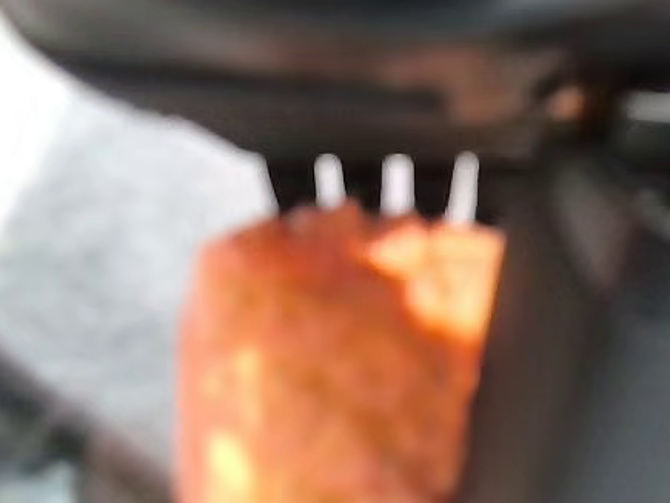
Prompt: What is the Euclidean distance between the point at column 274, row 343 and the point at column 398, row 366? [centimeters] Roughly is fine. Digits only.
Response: 2

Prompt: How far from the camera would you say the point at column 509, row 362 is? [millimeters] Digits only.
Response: 57

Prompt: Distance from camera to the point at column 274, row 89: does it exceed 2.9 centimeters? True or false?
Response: True.

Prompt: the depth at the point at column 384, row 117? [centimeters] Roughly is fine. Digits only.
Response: 6

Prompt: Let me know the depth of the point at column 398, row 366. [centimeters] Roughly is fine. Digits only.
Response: 8

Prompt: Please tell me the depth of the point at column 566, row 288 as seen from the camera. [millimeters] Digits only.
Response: 47

